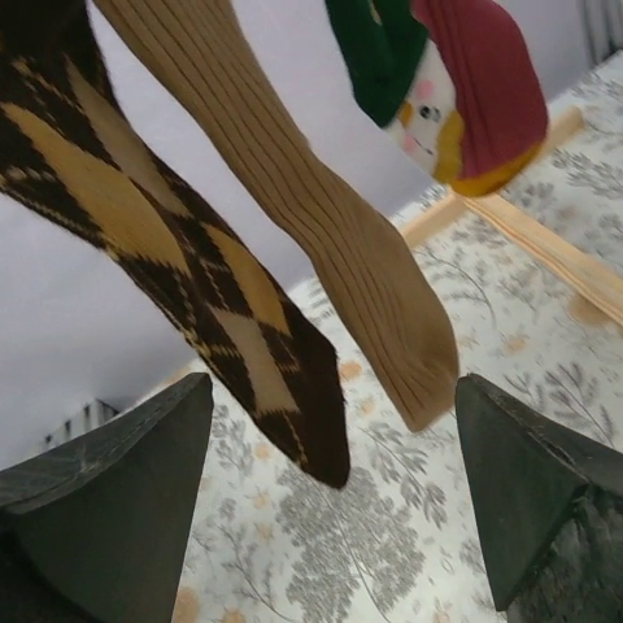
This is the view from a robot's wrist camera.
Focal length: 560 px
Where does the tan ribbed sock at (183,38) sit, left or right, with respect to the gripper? left
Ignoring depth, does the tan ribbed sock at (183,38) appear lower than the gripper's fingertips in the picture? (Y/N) N
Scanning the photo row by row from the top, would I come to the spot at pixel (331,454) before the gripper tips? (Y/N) N
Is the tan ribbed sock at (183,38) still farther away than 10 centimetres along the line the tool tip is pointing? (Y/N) N
